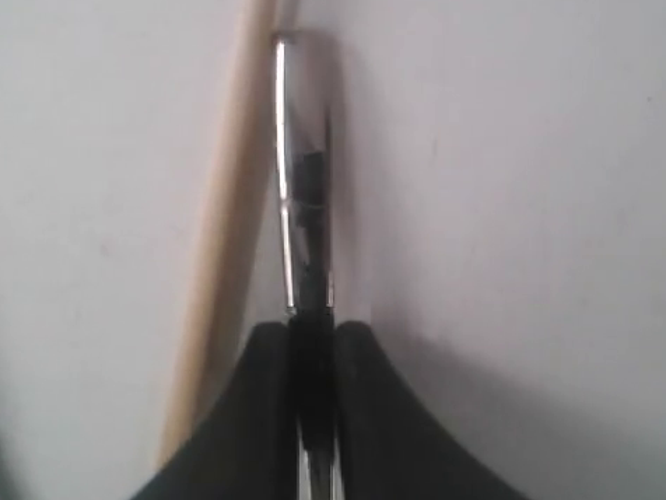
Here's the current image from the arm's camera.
the wooden chopstick distance from lens	5.1 in
measured depth of the spot at x=135, y=374	5.3 in
depth of the spot at x=642, y=343	5.2 in
